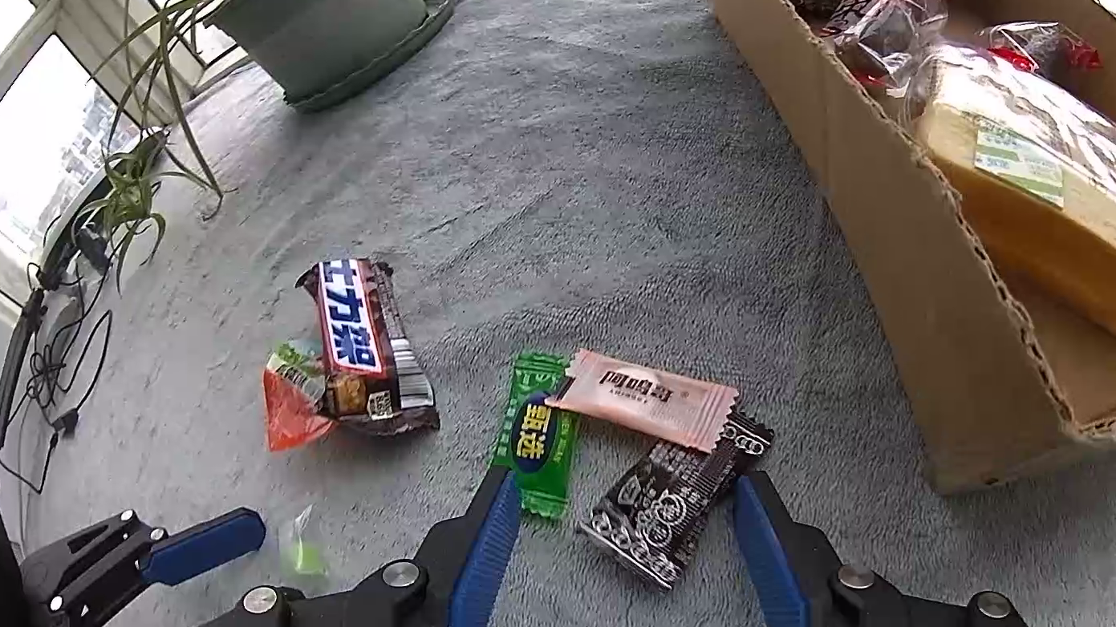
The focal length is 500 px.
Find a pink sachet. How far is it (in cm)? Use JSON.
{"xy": [671, 406], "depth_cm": 12.8}
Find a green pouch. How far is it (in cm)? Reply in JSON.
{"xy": [537, 435], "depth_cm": 13.4}
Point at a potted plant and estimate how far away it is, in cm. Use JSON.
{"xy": [328, 8], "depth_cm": 20.1}
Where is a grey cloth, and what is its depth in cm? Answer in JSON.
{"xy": [578, 171], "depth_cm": 17.7}
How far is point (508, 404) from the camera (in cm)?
14.2
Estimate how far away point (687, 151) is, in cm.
17.0
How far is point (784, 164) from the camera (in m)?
0.158
